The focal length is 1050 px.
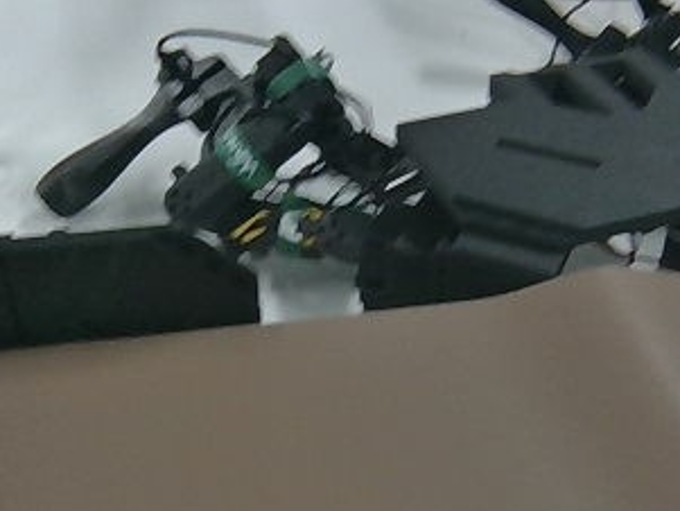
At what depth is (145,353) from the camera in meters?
0.457

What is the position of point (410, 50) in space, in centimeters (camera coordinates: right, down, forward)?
(6.0, -17.6, 92.2)

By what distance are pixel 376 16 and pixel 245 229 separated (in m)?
0.415

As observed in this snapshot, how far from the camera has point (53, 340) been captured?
0.463 meters

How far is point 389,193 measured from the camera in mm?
588

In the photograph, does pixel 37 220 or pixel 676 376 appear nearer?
pixel 676 376

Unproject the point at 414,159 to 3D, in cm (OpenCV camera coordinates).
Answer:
(3.9, -5.1, 56.3)

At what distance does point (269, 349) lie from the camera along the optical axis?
18.14 inches

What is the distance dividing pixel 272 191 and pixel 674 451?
0.995 ft

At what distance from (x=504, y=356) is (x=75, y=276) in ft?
0.619

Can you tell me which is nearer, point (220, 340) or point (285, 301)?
point (220, 340)

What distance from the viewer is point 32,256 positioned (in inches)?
17.24

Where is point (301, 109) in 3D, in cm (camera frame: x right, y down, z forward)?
(-2.3, -8.6, 62.7)

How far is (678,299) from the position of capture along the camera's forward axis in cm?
49.2

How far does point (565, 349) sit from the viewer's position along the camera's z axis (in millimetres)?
464

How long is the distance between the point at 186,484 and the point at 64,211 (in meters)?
0.348

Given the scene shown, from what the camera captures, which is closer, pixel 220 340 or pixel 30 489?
pixel 30 489

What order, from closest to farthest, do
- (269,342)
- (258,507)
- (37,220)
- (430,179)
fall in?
(258,507)
(269,342)
(430,179)
(37,220)

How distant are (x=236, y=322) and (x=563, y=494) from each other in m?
0.169

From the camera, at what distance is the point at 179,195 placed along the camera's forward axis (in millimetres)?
631

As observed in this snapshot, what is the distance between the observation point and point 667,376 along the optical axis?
45.0cm

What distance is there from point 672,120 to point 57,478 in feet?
1.241

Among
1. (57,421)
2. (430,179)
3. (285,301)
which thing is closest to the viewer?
(57,421)
